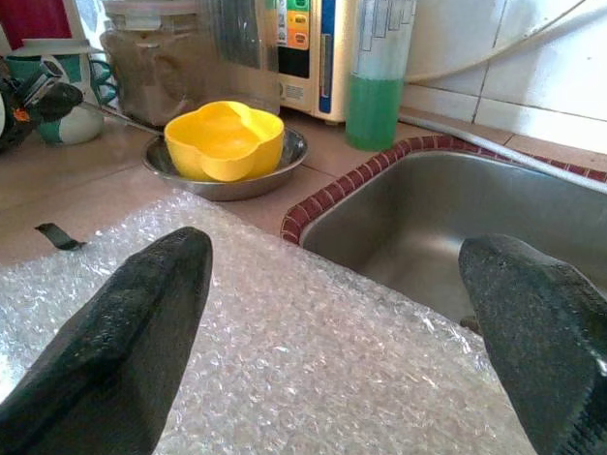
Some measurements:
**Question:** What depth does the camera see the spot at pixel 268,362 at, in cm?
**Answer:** I'd say 18.7 centimeters.

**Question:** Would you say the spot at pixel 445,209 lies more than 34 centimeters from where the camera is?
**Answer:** yes

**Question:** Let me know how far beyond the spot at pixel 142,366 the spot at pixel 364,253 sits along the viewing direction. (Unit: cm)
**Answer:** Approximately 39.6 centimeters.

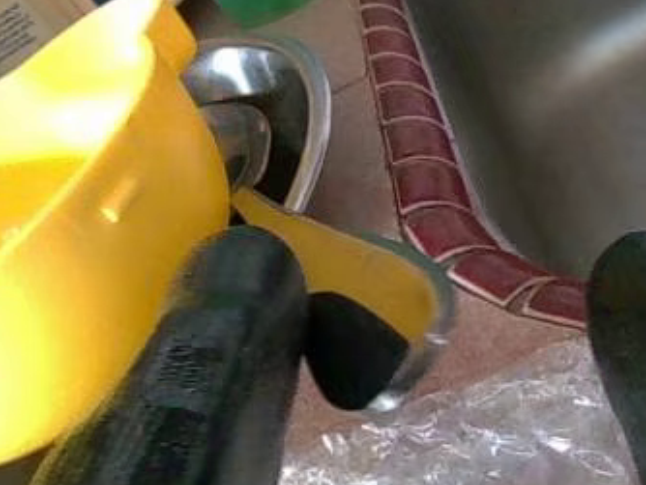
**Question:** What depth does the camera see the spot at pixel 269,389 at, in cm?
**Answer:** I'd say 8.3 centimeters.

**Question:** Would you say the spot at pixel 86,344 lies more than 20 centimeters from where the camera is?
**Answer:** no

